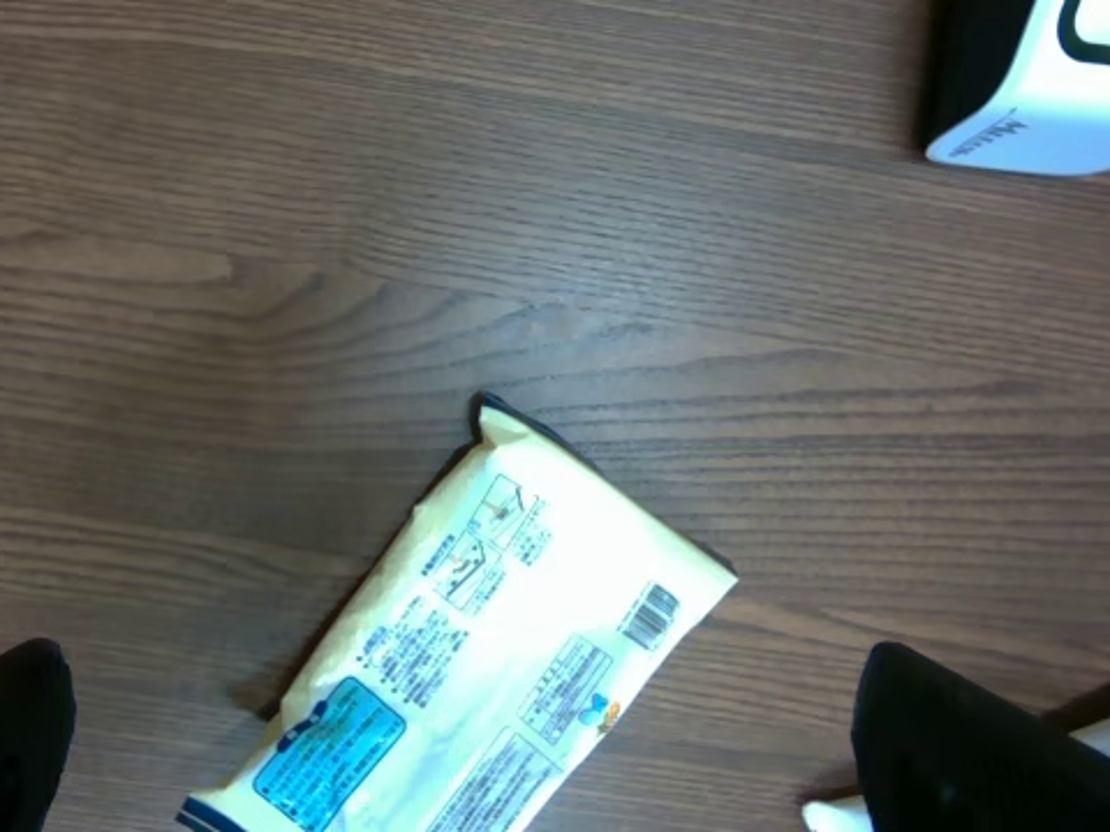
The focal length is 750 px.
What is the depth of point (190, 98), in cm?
32.4
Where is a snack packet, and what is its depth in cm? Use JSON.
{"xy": [533, 597], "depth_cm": 31.8}
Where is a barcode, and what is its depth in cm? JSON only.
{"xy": [657, 608], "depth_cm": 31.0}
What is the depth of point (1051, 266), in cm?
35.0
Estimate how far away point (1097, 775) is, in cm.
6.3
